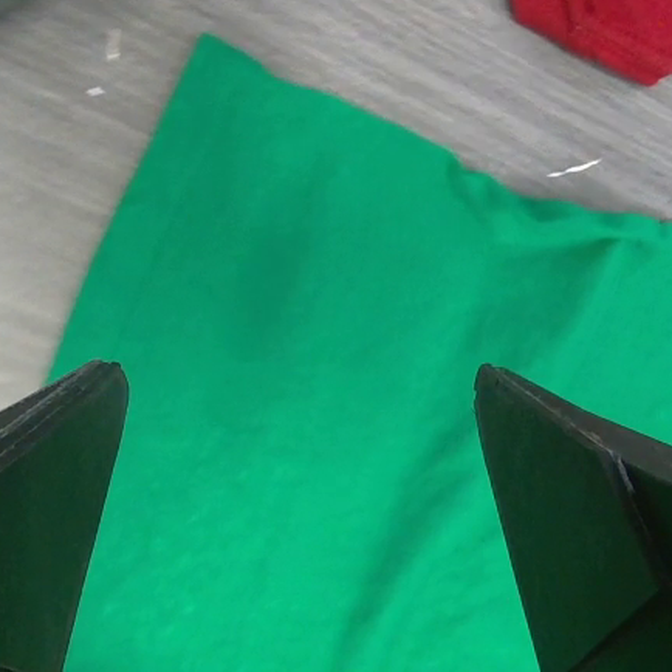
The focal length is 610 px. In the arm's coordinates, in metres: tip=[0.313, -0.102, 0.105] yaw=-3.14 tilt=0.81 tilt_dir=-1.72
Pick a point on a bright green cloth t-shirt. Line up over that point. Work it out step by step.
Bright green cloth t-shirt: pixel (305, 284)
Spot straight below the gripper: (265, 333)
Error right in the image ≈ 0.015 m
Error up in the image ≈ 0.020 m
Image right, in the arm's axes = (cos(yaw), sin(yaw)) = (cos(-3.14), sin(-3.14)) = (-1.000, -0.002)
Image up, in the arm's axes = (-sin(yaw), cos(yaw)) = (0.002, -1.000)
Move = error right * image right + error up * image up = 0.015 * (-1.000, -0.002) + 0.020 * (0.002, -1.000) = (-0.015, -0.020) m
Goal = tip + move = (0.313, -0.102) + (-0.015, -0.020) = (0.298, -0.122) m
Length of the move = sqrt((-0.015)^2 + (-0.020)^2) = 0.025 m
Lined up already (within 0.02 m)? 0.025 >= 0.02, so no
